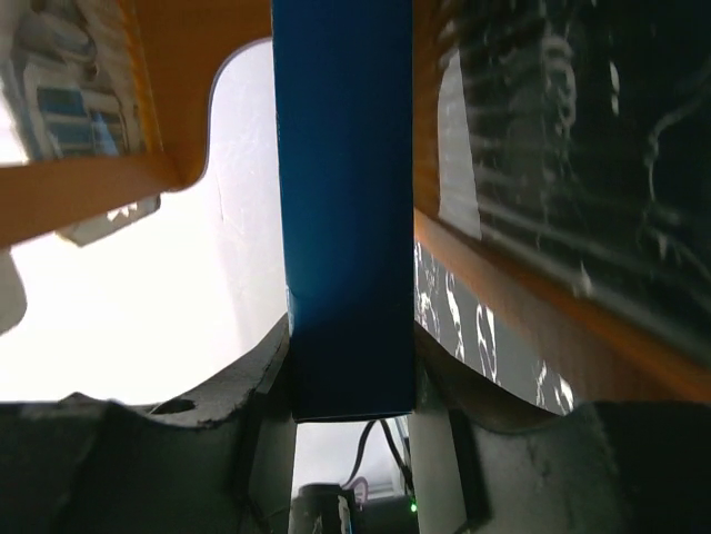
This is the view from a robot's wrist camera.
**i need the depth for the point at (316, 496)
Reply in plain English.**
15.8 inches or so.

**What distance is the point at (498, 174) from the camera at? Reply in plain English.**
The depth is 7.1 inches.

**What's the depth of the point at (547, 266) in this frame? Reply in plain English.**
Maybe 5.8 inches.

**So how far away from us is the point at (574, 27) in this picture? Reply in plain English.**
Maybe 4.6 inches.

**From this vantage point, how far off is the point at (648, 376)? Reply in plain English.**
It's about 2.9 inches away.

